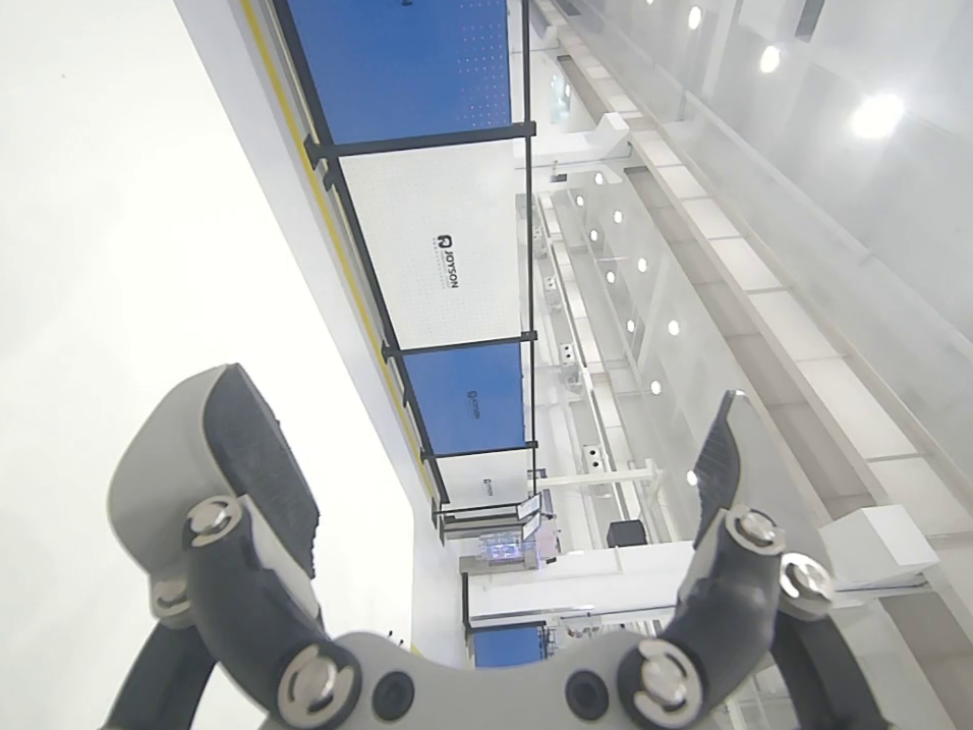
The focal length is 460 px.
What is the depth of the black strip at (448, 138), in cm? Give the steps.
Actual size ≈ 100.7 cm
Endpoints: (318, 153), (536, 128)
Apparent size = √((536 - 318)² + (153 - 128)²) = 219 px
Depth = focal length · actual size / apparent size = 460 · 100.7 / 219 = 211.5 cm
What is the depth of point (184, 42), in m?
0.35
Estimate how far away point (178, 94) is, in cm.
34.0
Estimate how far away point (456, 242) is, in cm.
239.6
